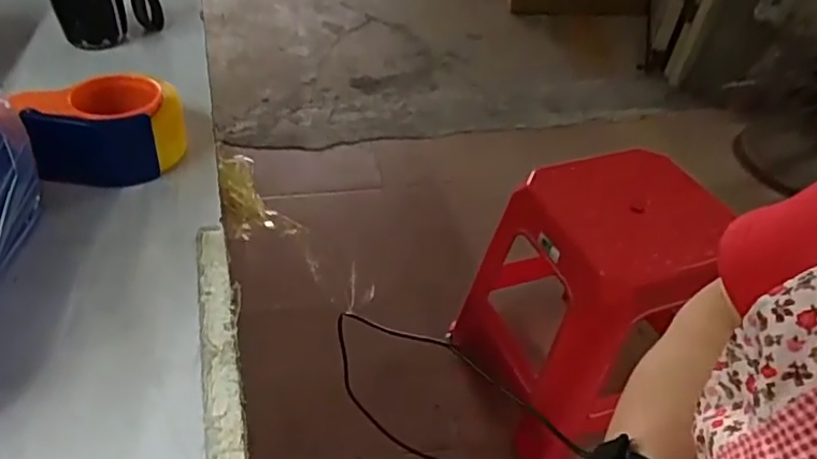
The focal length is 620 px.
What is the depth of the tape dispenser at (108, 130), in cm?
53.9
